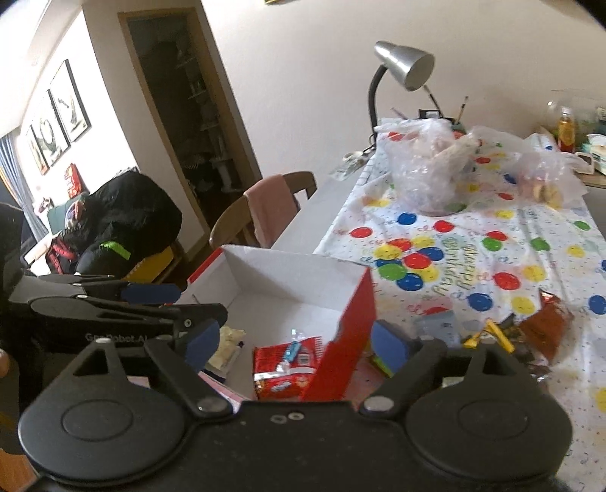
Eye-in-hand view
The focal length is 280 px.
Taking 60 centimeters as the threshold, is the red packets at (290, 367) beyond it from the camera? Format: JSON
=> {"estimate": false}
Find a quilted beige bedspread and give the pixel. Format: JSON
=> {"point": null}
